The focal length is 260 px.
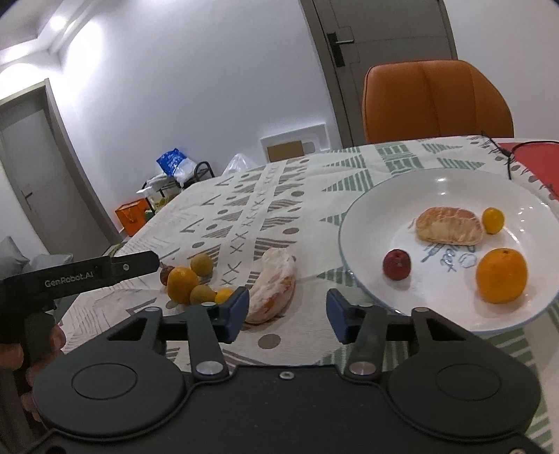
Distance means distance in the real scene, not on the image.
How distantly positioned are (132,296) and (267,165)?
369 millimetres

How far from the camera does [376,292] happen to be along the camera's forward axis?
0.158m

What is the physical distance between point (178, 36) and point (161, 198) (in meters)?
1.312

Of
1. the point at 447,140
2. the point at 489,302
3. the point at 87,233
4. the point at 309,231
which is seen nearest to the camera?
the point at 489,302

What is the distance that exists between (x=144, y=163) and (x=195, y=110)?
748 millimetres

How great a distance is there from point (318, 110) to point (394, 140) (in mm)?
1081

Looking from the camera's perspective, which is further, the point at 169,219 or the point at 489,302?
the point at 169,219

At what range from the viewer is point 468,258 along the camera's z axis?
0.184m

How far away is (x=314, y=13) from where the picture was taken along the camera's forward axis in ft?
3.792

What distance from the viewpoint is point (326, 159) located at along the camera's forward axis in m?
0.460

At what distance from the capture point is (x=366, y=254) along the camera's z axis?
0.207m

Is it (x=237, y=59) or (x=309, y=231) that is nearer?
(x=309, y=231)

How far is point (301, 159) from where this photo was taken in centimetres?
50.7

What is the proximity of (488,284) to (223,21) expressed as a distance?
74.42 inches

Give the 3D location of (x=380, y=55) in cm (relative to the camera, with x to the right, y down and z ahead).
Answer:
(56.1, -105.5, 123.7)

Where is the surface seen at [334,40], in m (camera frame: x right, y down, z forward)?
(0.284, -1.143, 1.246)

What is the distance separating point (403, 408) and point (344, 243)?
0.166 metres

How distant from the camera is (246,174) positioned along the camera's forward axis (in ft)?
1.738

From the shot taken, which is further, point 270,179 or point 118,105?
point 118,105

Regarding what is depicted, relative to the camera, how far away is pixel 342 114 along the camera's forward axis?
4.973ft

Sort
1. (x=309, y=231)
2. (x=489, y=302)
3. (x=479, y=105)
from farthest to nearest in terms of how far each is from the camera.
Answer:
1. (x=479, y=105)
2. (x=309, y=231)
3. (x=489, y=302)

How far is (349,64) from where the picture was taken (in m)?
1.320

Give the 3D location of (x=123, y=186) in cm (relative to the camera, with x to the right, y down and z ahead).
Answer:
(-164.2, -44.5, 221.9)
